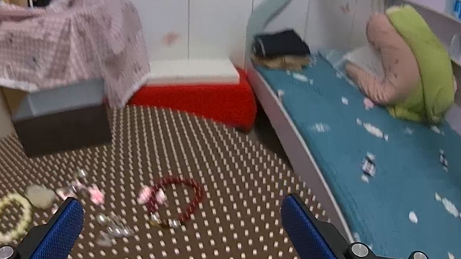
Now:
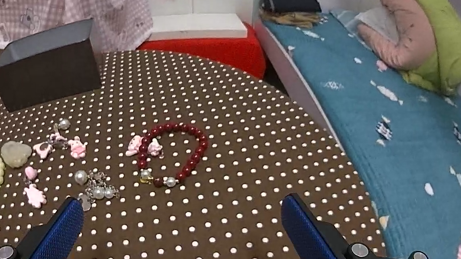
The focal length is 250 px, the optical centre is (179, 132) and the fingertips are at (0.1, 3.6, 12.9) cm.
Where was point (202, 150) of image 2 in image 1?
[198, 198]
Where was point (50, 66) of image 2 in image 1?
[67, 121]
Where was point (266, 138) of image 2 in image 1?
[250, 188]
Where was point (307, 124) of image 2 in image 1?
[284, 177]
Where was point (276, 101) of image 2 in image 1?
[260, 158]
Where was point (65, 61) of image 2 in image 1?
[83, 120]
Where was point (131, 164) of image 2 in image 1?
[143, 210]
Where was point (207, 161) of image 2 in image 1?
[202, 207]
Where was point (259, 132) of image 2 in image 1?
[245, 184]
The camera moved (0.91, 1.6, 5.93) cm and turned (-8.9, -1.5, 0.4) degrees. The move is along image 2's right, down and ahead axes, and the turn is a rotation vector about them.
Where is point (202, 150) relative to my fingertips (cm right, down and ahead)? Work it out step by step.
In image 1: (198, 198)
Lens distortion: small
Corrected for the turn = (198, 198) rotated by (8.9, 1.5, -0.4) degrees = (204, 158)
Shift in y = 158 - 150 = 8 px, too small to triangulate
Depth by eye ≈ 21.3 cm
Right of the camera = (x - centre x) × depth / focal length = (202 - 179) × 21.3 / 250 = 2.0 cm
Down from the camera = (y - centre y) × depth / focal length = (150 - 132) × 21.3 / 250 = 1.5 cm
From the fingertips = (right, down, depth) - fingertips = (2.0, 1.5, 21.3) - (0.1, 3.6, 12.9) = (1.9, -2.1, 8.4) cm
If I closed now, would that point be between the fingertips? no
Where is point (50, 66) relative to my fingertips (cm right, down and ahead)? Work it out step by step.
In image 1: (67, 121)
Lens distortion: too large to triangulate
Depth by eye ≈ 26.1 cm
Right of the camera ≈ -15.3 cm
Down from the camera ≈ -7.9 cm
From the fingertips = (right, down, depth) - fingertips = (-15.3, -7.9, 26.1) - (0.1, 3.6, 12.9) = (-15.4, -11.5, 13.2) cm
If I closed now, would that point be between the fingertips? no
